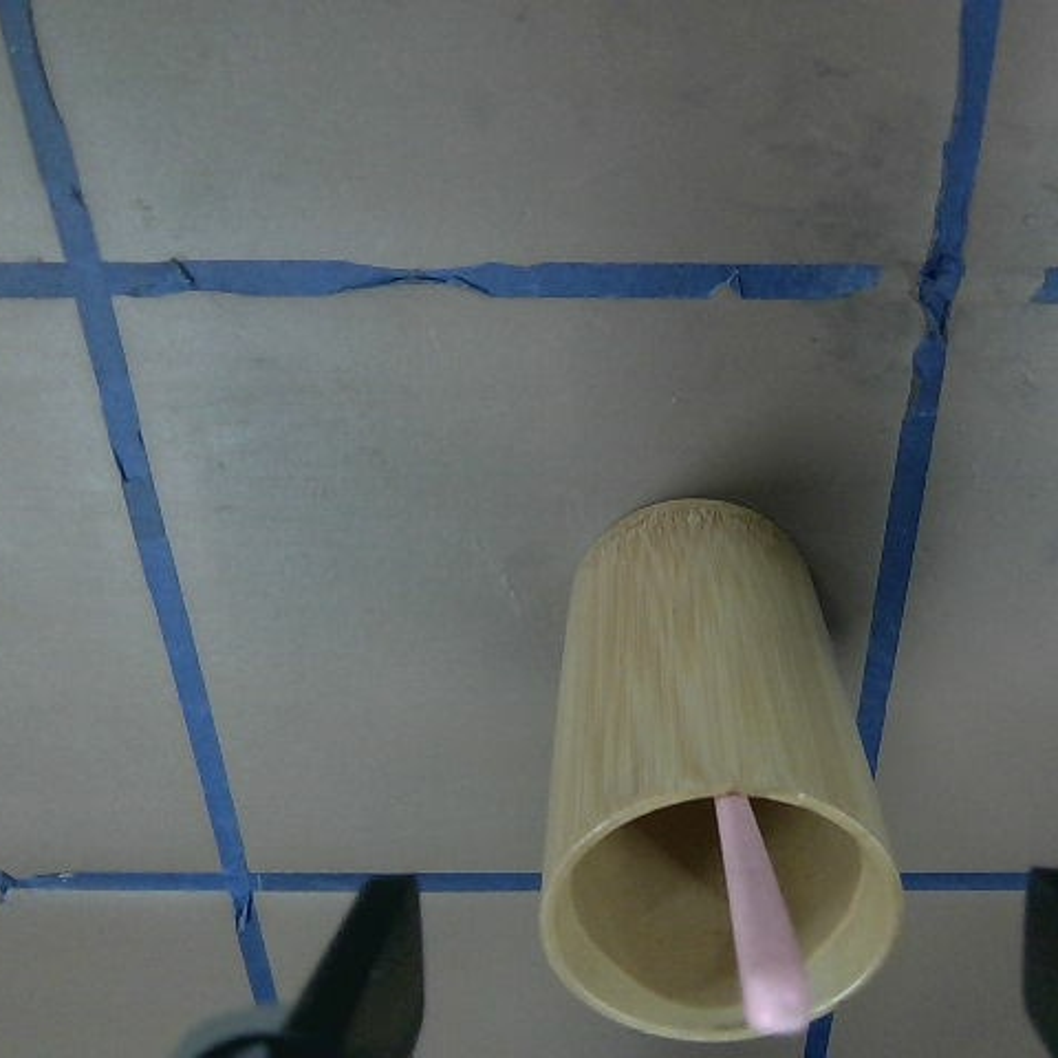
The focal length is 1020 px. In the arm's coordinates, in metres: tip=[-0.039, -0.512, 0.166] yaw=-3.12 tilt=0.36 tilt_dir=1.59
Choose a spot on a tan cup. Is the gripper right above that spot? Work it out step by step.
Tan cup: at (697, 688)
Spot straight below the gripper: (713, 837)
Gap right in the image ≈ 0.001 m
Gap up in the image ≈ -0.012 m (measured in the arm's xy plane; from this camera angle, the point appears above the landing spot)
Image right, in the arm's axes = (cos(yaw), sin(yaw)) = (cos(-3.12), sin(-3.12)) = (-1.000, -0.022)
Image up, in the arm's axes = (-sin(yaw), cos(yaw)) = (0.022, -1.000)
Move = gap right * image right + gap up * image up = 0.001 * (-1.000, -0.022) + (-0.012) * (0.022, -1.000) = (-0.001, 0.012) m
New position = tip + move = (-0.039, -0.512) + (-0.001, 0.012) = (-0.040, -0.500) m
Distance to move = sqrt((-0.001)^2 + 0.012^2) = 0.012 m
Lined up (within 0.02 m)? 0.012 < 0.02, so yes
